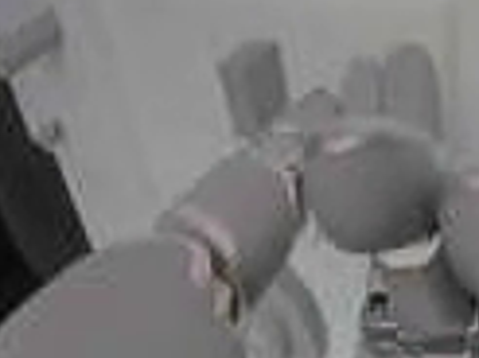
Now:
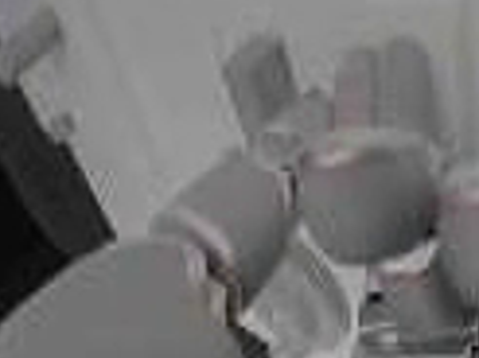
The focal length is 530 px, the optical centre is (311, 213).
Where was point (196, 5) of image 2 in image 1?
[196, 9]
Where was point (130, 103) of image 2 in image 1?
[123, 111]
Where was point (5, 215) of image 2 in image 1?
out of view
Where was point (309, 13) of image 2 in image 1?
[305, 17]
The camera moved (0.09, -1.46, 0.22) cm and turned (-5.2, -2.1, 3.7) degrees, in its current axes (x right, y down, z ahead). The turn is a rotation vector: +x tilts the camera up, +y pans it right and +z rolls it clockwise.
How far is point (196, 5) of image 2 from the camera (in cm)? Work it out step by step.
Match in image 1: (196, 9)
Lens distortion: too large to triangulate
Depth ~ 17.1 cm
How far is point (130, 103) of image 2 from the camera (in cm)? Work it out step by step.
Match in image 1: (123, 111)
Lens distortion: too large to triangulate
Depth ~ 24.8 cm
